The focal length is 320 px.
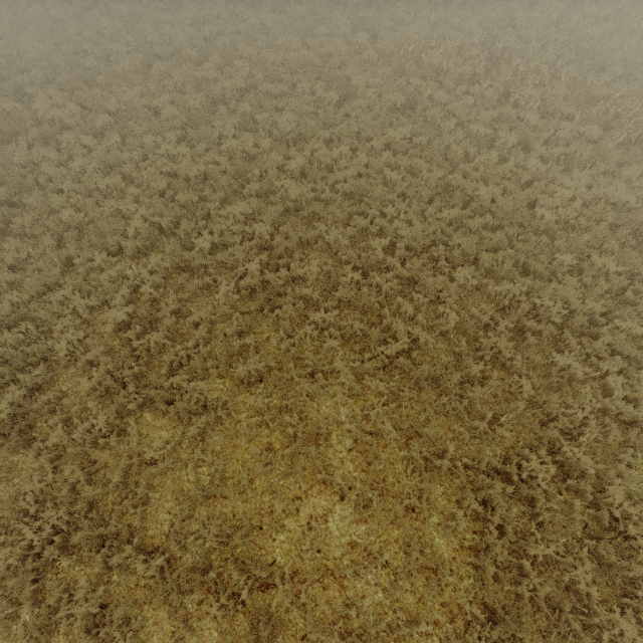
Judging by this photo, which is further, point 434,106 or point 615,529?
point 434,106

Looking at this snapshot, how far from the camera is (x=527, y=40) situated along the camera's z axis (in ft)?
44.4

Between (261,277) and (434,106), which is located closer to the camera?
(261,277)

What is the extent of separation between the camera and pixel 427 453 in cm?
536

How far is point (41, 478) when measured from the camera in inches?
202

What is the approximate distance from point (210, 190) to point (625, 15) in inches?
801

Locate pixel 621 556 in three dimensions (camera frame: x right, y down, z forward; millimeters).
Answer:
(4442, 3475, 4762)

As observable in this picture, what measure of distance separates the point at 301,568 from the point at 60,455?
184 inches

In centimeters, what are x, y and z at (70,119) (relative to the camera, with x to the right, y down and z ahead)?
(-858, -693, 1101)

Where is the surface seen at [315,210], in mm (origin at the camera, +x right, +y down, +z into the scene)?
(-152, -3046, 8820)

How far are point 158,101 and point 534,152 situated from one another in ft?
41.7

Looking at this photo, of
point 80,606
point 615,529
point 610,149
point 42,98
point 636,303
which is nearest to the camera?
point 80,606

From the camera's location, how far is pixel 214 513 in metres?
4.84

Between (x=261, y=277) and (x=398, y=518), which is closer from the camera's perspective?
(x=398, y=518)

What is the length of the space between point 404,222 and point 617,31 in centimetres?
1599

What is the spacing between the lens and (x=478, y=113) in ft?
37.0

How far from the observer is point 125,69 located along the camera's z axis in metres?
12.8

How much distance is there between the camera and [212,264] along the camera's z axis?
7930mm

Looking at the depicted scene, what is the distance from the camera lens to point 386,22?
14969 mm

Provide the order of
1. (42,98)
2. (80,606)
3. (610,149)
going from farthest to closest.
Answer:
(42,98), (610,149), (80,606)

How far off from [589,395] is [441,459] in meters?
2.88

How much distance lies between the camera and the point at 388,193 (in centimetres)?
932

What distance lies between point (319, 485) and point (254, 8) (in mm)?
22532
